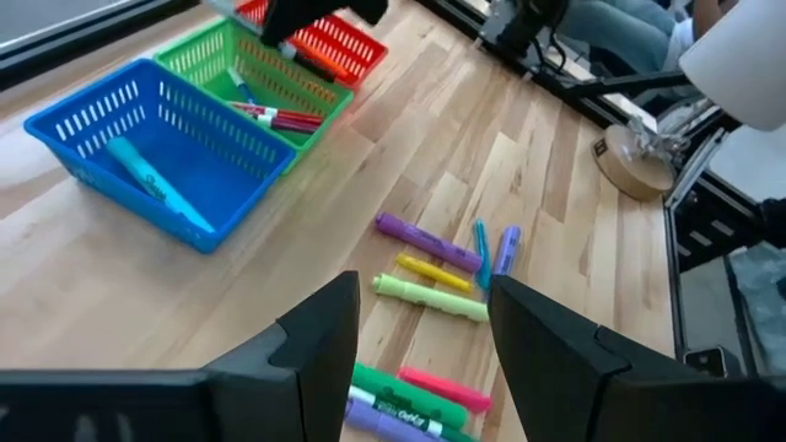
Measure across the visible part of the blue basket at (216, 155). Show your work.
Real span ≈ 15.5 cm
Opposite edges: (72, 95), (255, 203)
Span in pixels = √((255 − 72)² + (203 − 95)²) = 212 px
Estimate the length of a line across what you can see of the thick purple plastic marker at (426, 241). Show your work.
Real span ≈ 12.0 cm
Opposite edges: (376, 218), (479, 266)
Span in pixels = √((479 − 376)² + (266 − 218)²) = 114 px
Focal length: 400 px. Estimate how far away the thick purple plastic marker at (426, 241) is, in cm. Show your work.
Distance from the camera = focal length × real span / span in pixels = 400 × 12.0 / 114 = 42.1 cm
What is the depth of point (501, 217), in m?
0.497
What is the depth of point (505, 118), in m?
0.624
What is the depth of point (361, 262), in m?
0.383
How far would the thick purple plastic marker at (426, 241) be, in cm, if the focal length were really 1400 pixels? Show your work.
Distance from the camera = focal length × real span / span in pixels = 1400 × 12.0 / 114 = 147.4 cm
